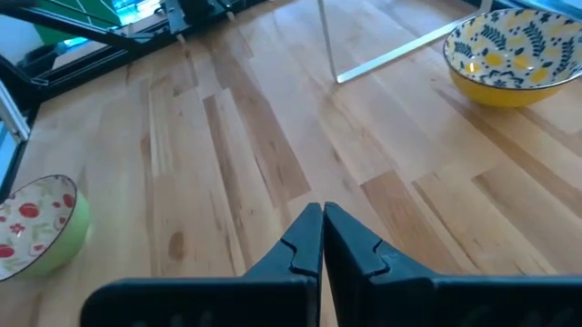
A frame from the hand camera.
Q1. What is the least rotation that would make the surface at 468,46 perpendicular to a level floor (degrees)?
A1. 28

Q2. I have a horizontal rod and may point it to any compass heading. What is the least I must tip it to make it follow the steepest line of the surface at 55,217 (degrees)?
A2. 42

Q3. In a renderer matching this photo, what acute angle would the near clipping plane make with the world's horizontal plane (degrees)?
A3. 39

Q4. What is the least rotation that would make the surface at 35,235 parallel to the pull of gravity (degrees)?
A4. 48

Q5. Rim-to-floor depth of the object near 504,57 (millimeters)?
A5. 47

